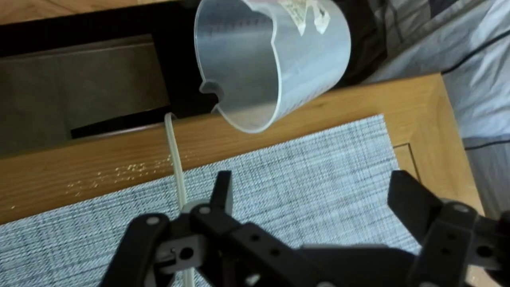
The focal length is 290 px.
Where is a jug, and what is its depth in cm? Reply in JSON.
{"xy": [315, 56], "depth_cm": 25.3}
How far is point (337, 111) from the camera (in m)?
0.346
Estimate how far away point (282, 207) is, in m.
0.319
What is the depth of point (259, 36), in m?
0.301
